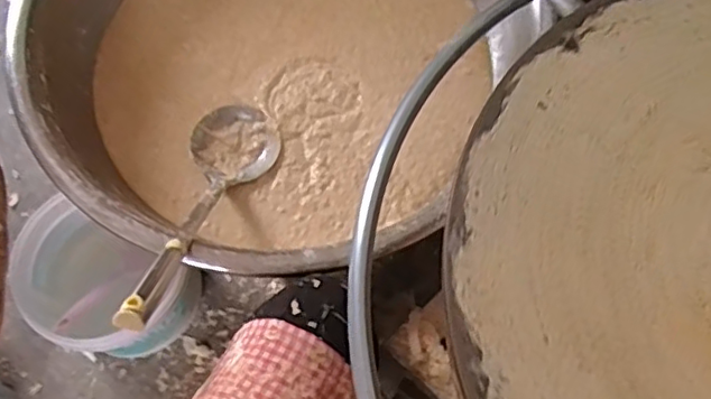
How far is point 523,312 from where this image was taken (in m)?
0.464

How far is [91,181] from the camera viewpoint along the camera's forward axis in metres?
0.684

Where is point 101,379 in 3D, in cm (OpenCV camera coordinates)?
(-38.1, 27.0, 99.9)

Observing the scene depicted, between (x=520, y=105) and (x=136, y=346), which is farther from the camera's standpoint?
(x=136, y=346)

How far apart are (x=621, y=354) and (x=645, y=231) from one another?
95 millimetres

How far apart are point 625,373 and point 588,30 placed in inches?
11.04

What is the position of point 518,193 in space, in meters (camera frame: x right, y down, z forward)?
(0.123, -0.005, 0.500)

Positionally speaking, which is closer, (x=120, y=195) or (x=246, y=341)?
(x=246, y=341)

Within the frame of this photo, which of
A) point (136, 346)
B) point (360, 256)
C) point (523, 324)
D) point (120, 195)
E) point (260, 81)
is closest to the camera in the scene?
point (523, 324)

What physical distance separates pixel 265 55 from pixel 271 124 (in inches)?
4.00

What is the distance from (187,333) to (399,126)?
608 millimetres

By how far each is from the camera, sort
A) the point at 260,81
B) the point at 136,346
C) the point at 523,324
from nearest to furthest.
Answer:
the point at 523,324
the point at 260,81
the point at 136,346

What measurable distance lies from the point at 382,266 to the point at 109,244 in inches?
16.98

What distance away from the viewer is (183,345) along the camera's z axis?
1018 mm

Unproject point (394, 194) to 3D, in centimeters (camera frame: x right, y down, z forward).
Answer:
(4.6, -0.6, 78.6)

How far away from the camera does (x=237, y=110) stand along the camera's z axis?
830mm

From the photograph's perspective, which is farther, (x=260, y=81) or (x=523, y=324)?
(x=260, y=81)

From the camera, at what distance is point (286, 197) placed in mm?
790

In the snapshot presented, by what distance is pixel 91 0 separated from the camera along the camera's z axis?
839mm

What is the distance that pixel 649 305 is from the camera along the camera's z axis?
464 millimetres

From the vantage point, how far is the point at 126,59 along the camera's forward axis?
0.858 meters

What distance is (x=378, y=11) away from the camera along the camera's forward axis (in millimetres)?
887

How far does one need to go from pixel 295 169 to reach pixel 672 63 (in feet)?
1.405
